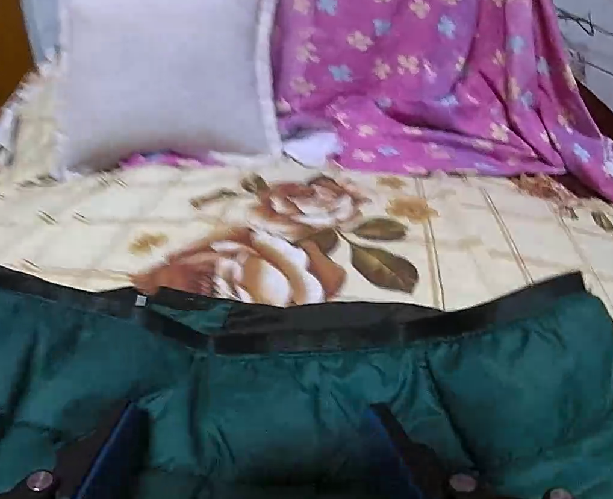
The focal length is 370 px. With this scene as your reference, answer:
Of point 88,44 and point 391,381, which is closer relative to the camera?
point 391,381

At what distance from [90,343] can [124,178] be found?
407 millimetres

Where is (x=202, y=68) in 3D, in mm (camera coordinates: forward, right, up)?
(533, -155, 300)

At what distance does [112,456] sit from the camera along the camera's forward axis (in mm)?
73

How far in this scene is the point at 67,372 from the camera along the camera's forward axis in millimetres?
130

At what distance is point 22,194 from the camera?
0.512m

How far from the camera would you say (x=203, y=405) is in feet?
0.438

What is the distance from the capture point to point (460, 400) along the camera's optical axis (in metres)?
0.135

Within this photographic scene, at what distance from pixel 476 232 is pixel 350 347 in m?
0.270

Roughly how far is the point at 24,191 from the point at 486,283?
0.713m

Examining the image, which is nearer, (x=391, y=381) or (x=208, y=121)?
(x=391, y=381)

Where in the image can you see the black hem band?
(325, 326)

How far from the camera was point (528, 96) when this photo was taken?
594 millimetres

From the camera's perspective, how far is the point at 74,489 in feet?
0.177

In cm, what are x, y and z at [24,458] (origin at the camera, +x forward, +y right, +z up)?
(9.3, -10.6, -7.7)

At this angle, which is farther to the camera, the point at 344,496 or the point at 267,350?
the point at 267,350

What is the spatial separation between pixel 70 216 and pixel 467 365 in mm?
467

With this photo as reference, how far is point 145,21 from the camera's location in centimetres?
49.3
